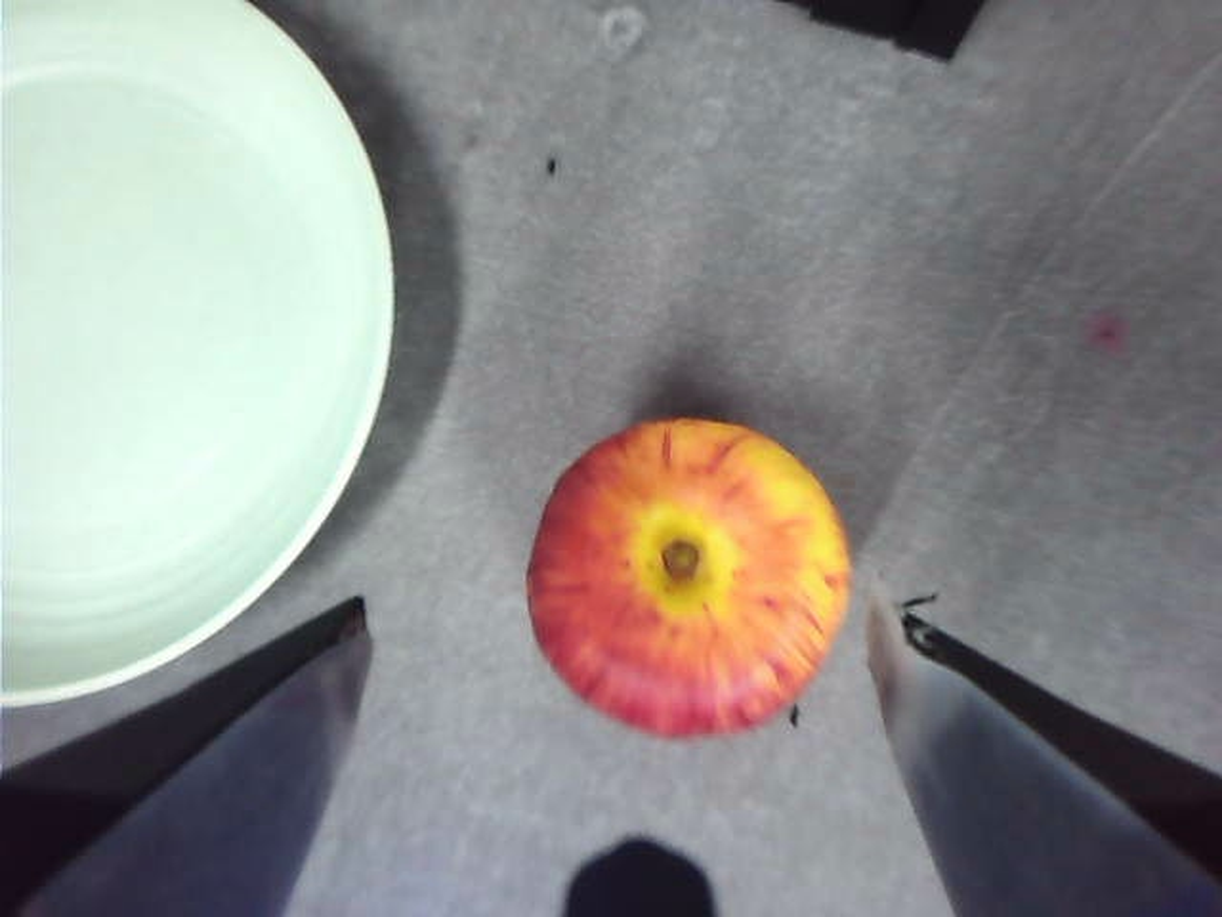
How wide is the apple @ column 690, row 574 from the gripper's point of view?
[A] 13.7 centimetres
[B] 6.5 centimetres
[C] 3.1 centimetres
[B] 6.5 centimetres
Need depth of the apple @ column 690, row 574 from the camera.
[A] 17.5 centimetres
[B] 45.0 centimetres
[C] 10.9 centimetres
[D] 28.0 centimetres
[A] 17.5 centimetres
